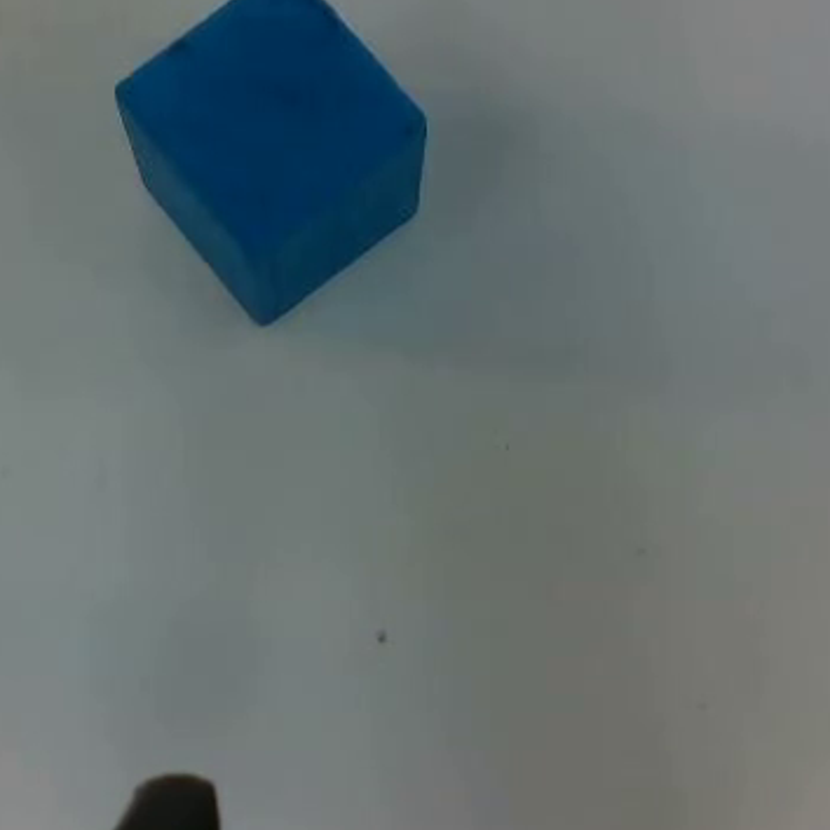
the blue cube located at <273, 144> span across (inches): 2.5
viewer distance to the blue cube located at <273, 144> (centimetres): 30.6
